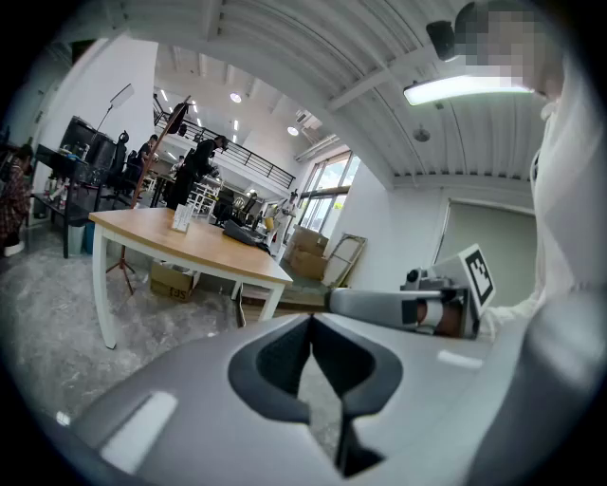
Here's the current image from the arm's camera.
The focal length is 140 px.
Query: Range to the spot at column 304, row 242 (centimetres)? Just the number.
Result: 303.3
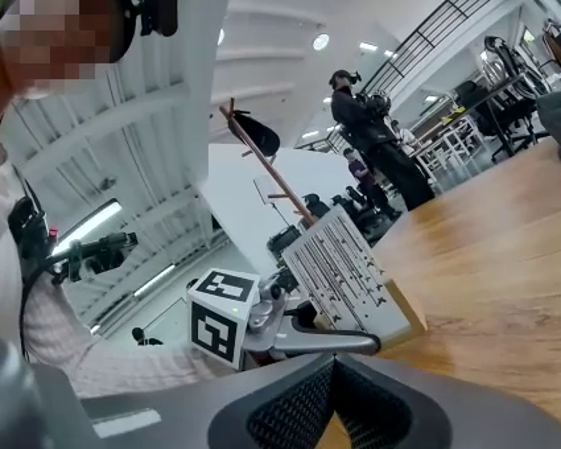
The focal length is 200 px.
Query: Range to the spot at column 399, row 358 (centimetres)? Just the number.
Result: 16.1
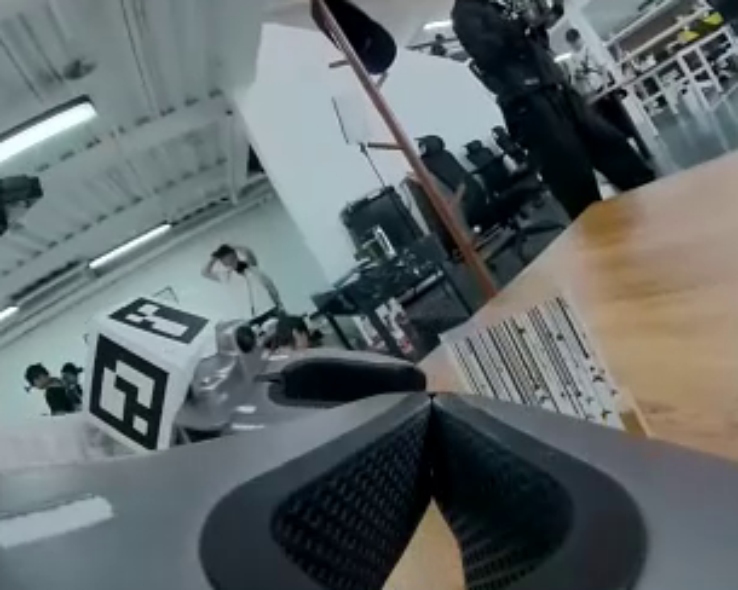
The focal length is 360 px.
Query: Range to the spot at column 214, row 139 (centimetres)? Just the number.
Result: 380.1
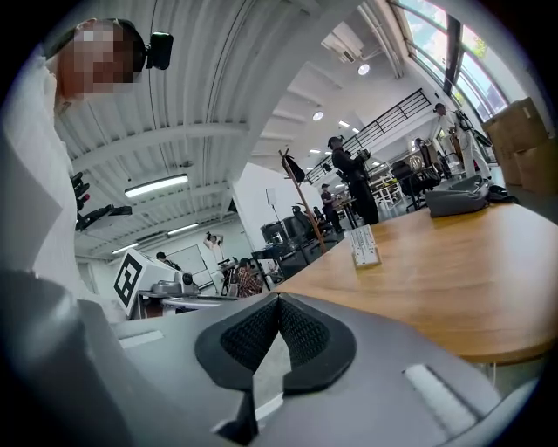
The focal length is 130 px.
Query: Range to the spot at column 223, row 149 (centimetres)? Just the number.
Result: 224.9
